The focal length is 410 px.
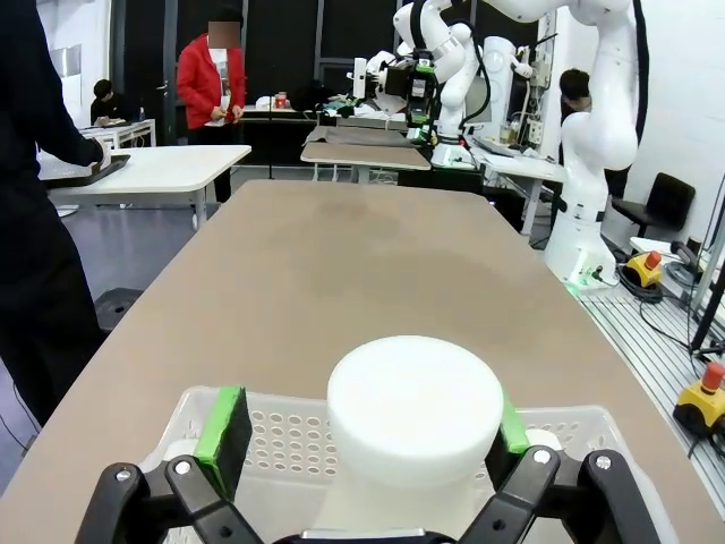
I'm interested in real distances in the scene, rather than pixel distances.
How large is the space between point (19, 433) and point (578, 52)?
210.21 inches

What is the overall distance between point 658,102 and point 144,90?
5384 mm

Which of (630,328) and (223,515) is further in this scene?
(630,328)

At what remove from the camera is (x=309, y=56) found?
4.179 meters

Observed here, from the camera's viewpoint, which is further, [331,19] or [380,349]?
[331,19]

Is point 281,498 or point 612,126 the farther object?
point 612,126

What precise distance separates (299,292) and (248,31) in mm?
4654

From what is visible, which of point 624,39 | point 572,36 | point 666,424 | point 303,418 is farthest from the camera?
point 572,36

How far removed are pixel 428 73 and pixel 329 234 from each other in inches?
12.46

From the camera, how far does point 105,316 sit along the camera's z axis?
116.9 centimetres

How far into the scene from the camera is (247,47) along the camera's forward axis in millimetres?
4070

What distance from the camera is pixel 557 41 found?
152.51 inches

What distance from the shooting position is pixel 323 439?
25.0 centimetres

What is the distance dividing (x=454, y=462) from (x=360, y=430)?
2.5 cm

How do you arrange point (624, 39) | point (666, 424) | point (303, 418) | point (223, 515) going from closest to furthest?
point (223, 515), point (303, 418), point (666, 424), point (624, 39)

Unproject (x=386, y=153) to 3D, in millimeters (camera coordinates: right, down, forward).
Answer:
(136, -637, 2010)

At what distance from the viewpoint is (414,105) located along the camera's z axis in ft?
2.163

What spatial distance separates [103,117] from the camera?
11.633 ft

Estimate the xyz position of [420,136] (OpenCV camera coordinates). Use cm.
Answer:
(39.2, -91.8, 251.3)

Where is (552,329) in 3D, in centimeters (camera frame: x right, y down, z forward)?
(23.8, 6.2, 46.7)

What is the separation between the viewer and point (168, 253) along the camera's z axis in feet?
8.918

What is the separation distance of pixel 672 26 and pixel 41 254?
4.052 m

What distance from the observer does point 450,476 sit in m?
0.094
